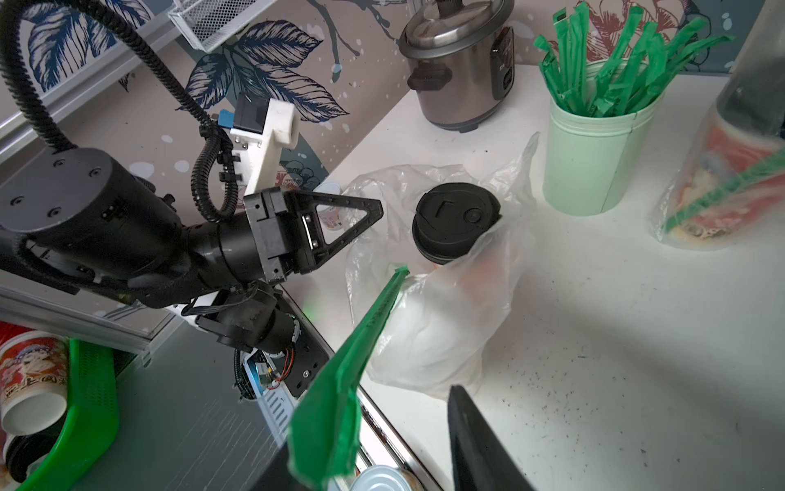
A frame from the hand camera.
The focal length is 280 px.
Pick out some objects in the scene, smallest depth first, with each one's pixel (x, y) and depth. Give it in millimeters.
black cup lid: [449, 218]; 261 mm
light green container: [590, 162]; 335 mm
green plastic basket: [91, 426]; 457 mm
silver rice cooker: [460, 55]; 463 mm

